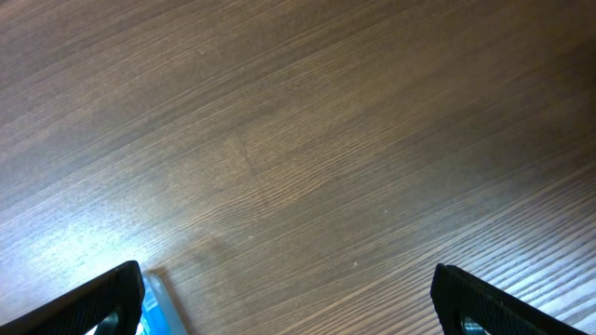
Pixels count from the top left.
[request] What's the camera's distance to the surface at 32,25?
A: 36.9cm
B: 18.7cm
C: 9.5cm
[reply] A
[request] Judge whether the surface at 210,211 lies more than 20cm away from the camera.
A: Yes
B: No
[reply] A
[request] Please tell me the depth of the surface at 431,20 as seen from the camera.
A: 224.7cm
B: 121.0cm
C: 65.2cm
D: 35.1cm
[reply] D
